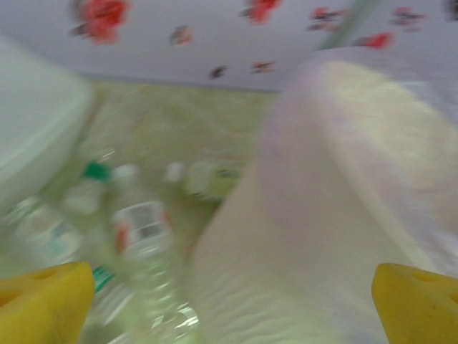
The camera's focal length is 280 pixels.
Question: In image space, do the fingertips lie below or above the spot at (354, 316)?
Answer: In the image, the fingertips are above the spot at (354, 316).

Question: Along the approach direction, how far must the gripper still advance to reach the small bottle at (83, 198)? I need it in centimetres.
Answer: Roughly 20.8 centimetres ahead of the tips.

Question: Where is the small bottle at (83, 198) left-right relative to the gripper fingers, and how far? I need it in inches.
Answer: Should be 7.2 inches to the left.

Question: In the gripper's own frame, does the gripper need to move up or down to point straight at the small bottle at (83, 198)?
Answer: Shift down.

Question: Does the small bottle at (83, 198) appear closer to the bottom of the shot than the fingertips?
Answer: No.

